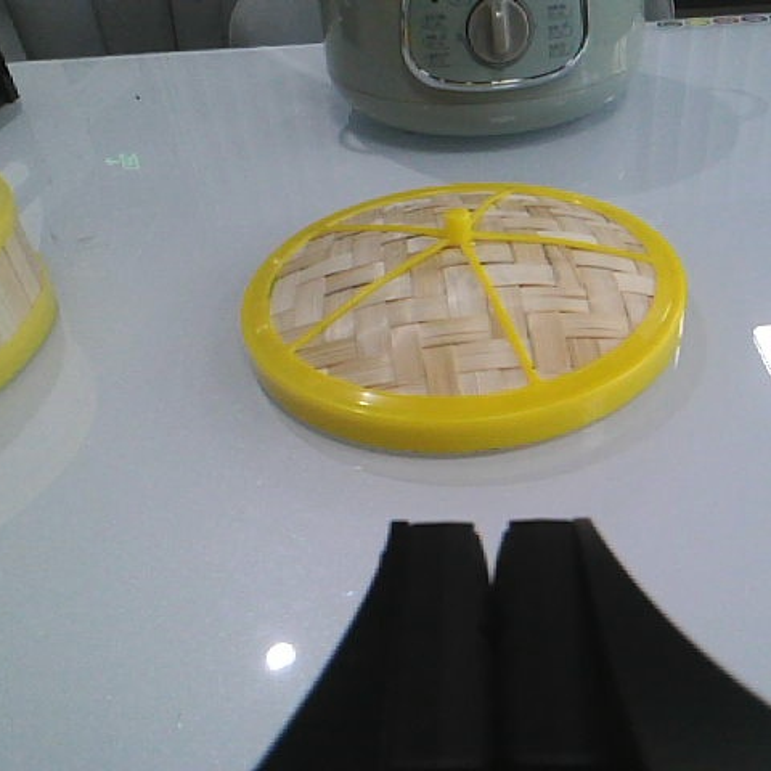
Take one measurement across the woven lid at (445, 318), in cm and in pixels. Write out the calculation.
Actual span ≈ 20.8 cm
Opposite edges: (243, 318), (680, 318)
Span in the image = 680 - 243 = 437 px
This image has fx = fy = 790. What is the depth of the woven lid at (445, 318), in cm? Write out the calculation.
Distance = focal length × actual span / span in the image = 790 × 20.8 / 437 = 37.6 cm
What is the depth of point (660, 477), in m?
0.31
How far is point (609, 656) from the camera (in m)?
0.08
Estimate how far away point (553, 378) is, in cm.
33.2
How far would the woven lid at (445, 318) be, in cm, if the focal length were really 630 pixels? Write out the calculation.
Distance = focal length × actual span / span in the image = 630 × 20.8 / 437 = 30.0 cm
